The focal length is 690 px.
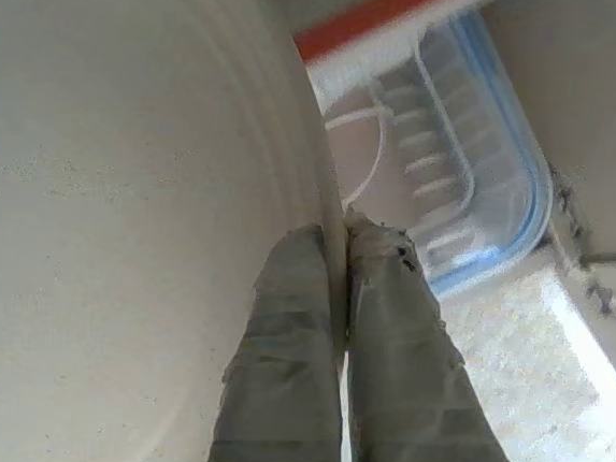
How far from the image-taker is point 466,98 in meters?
0.384

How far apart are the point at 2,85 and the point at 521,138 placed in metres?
0.274

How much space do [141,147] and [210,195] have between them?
0.073 ft

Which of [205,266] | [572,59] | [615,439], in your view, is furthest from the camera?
[615,439]

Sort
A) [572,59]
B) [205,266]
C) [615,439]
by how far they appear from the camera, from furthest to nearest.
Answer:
[615,439] > [572,59] > [205,266]

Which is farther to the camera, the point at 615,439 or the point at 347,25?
the point at 615,439

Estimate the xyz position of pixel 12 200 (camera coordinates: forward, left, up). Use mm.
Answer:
(181, 78, 8)

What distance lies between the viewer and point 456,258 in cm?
37.3

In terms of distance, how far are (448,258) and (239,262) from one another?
0.237 m

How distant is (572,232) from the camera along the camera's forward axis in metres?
0.484

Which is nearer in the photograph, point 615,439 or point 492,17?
point 492,17

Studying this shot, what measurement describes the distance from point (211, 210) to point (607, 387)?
590mm

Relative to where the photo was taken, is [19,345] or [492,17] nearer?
[19,345]

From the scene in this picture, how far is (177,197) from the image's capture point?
16.3cm

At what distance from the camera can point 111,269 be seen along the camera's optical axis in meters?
0.172

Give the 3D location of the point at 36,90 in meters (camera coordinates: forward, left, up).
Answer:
(0.174, 0.068, 0.035)

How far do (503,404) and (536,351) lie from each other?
59mm

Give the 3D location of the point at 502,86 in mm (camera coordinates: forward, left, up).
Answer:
(378, -103, 76)

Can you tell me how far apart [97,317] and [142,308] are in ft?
0.046

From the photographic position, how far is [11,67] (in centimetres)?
17.4

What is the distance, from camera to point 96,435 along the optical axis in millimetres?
173

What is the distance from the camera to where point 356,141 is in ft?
1.458

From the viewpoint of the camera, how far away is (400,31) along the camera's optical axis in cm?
19.5
